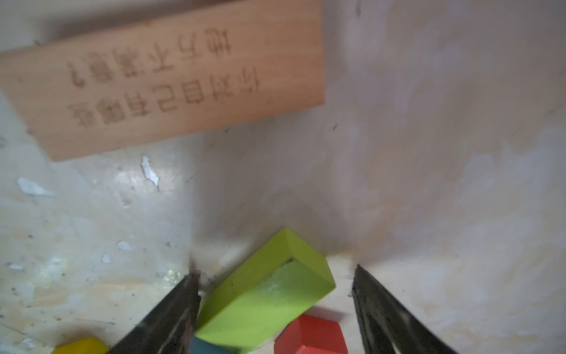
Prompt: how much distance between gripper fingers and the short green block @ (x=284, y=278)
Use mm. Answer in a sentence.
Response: The short green block @ (x=284, y=278) is located 20 mm from the end effector's fingertips.

